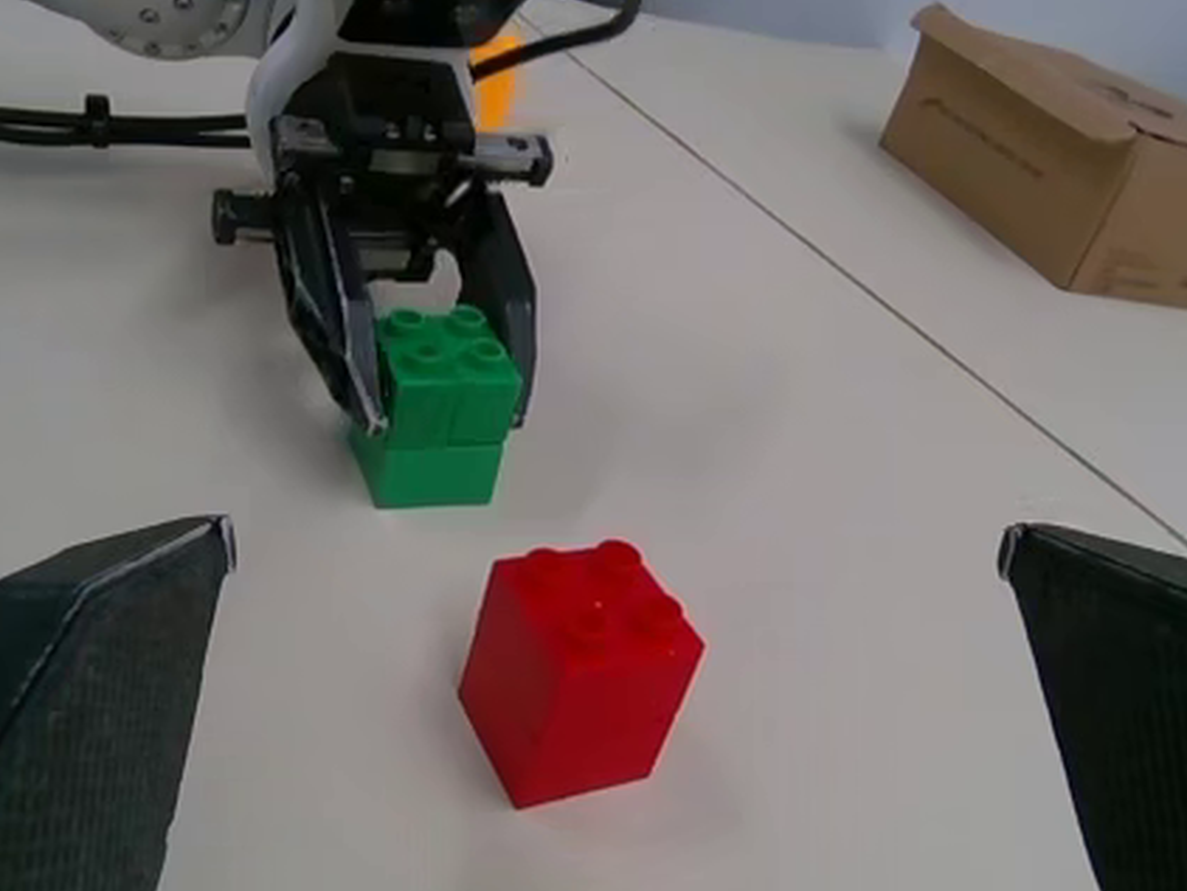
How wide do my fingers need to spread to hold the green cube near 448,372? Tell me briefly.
For the green cube near 448,372, the width is 3.2 cm.
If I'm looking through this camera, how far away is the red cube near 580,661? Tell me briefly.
The red cube near 580,661 lies at roughly 19.6 cm from the camera.
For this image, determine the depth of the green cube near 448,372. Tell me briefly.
The green cube near 448,372 lies at roughly 26.7 cm from the camera.
